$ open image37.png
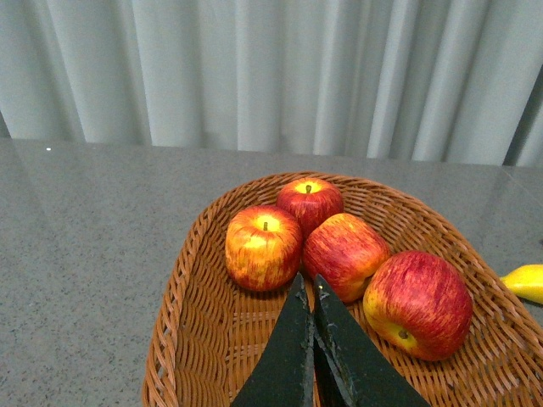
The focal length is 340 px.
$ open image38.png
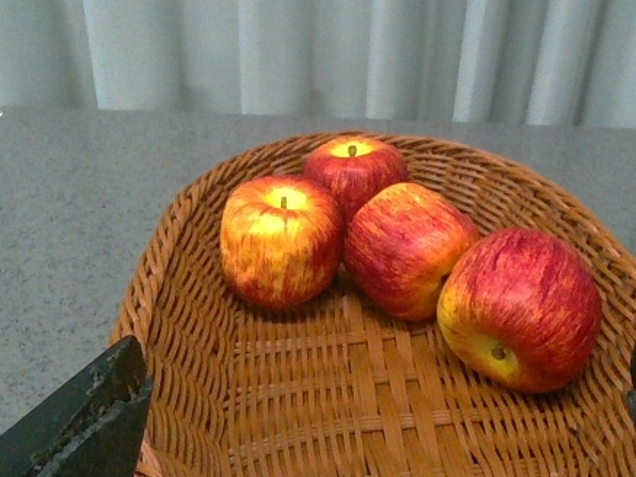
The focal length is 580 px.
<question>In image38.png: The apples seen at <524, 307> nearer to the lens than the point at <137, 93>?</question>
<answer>yes</answer>
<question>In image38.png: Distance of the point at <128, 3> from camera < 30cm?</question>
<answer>no</answer>
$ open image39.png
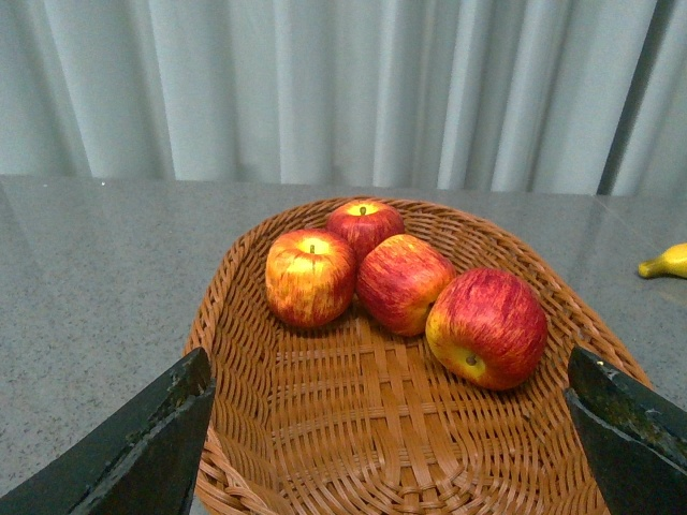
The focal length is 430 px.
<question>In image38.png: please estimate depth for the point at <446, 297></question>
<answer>26.4cm</answer>
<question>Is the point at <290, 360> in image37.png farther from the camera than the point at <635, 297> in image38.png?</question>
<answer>no</answer>
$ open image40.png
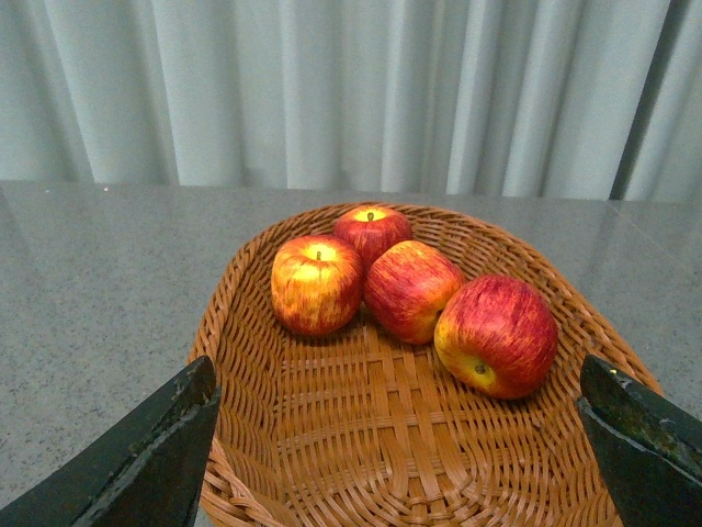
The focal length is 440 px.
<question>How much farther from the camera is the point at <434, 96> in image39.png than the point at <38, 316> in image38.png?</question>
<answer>27.5cm</answer>
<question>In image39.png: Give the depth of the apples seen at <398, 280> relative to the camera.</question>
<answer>28.9cm</answer>
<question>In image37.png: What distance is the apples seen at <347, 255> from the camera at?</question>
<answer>26.2cm</answer>
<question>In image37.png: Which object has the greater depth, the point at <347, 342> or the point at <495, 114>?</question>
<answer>the point at <495, 114></answer>
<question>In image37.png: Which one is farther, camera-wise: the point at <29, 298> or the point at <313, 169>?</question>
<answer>the point at <313, 169></answer>
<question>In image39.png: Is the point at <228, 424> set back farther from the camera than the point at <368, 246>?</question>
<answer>no</answer>
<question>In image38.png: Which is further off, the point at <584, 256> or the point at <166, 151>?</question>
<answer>the point at <166, 151></answer>
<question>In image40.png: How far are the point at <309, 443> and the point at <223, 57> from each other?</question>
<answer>54.3cm</answer>
